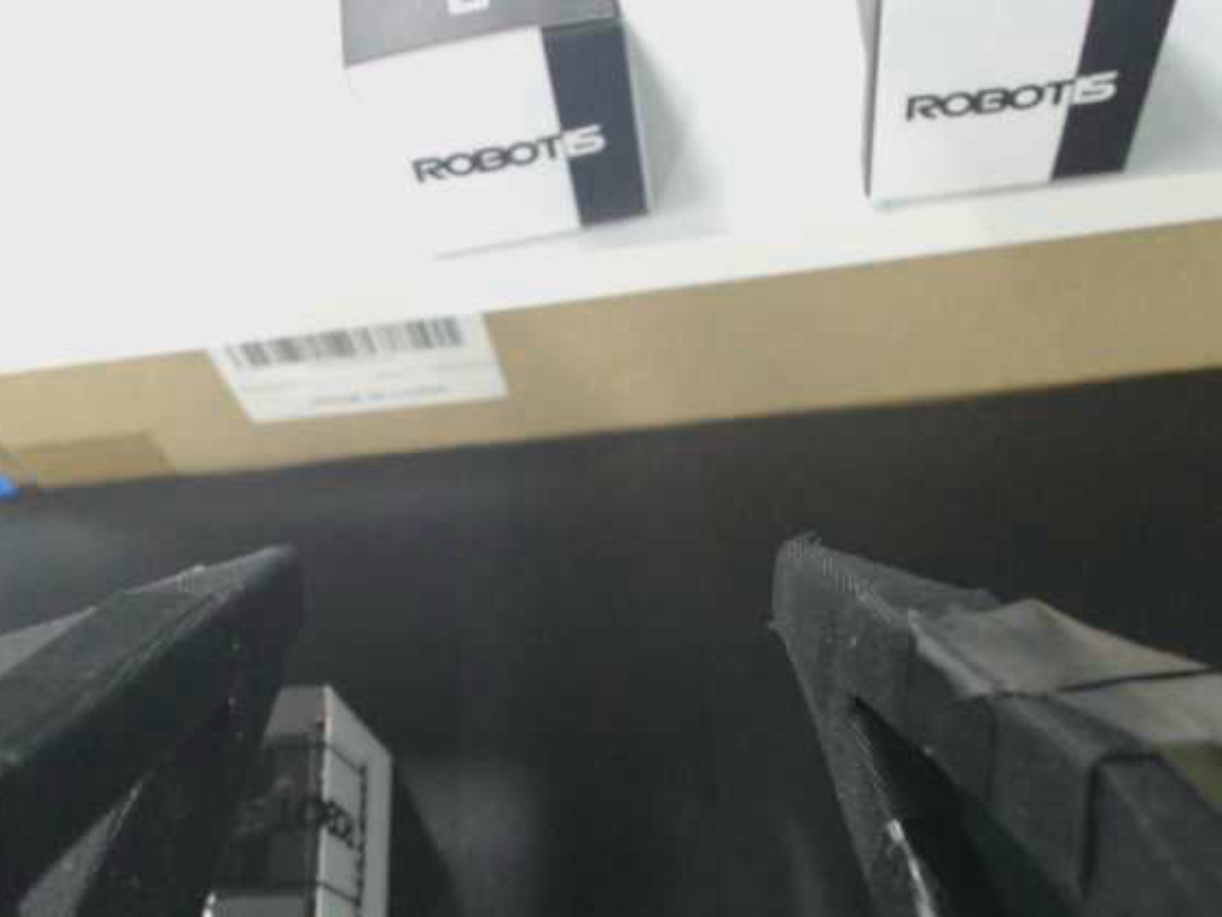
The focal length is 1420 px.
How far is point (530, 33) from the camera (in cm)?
23.2
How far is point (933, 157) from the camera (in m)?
0.259
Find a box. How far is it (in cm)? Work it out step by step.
Position in the image: (497, 99)
Edge pixels: (372, 129), (633, 92)
Span in pixels = √((633 − 372)² + (129 − 92)²) = 264 px
True span ≈ 4.6 cm
Depth = focal length × true span / span in pixels = 1420 × 4.6 / 264 = 24.7 cm
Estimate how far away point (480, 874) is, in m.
0.338
